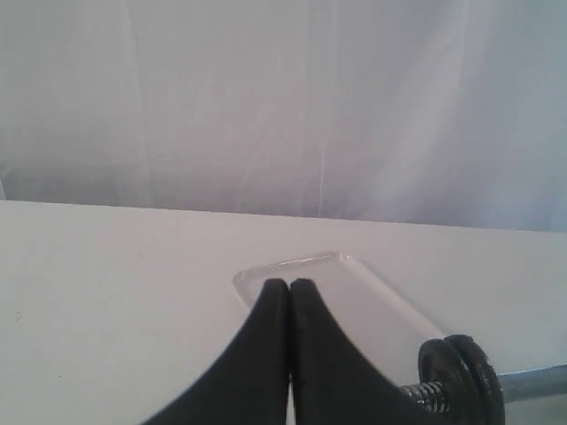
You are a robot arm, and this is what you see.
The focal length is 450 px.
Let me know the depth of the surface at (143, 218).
It's 747 millimeters away.

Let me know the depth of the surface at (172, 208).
It's 824 millimeters away.

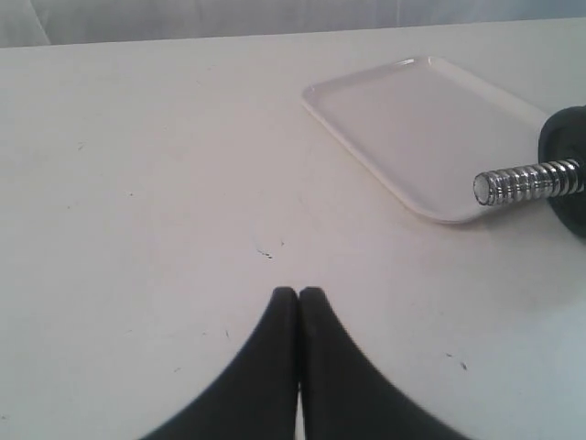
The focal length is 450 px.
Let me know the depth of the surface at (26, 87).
It's 589 millimeters away.

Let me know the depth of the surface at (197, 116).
It's 498 millimeters away.

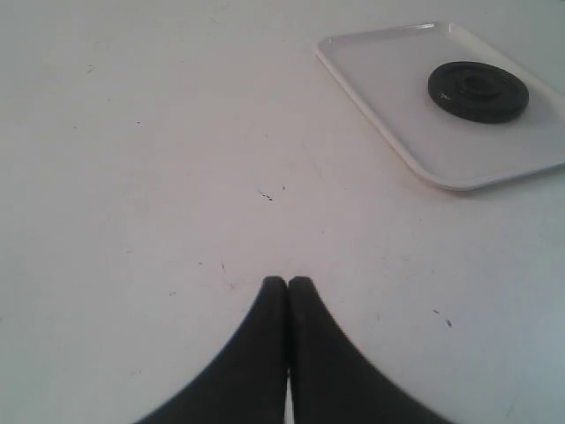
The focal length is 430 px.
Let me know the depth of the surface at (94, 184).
It's 321 millimeters away.

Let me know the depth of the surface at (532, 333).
It's 248 millimeters away.

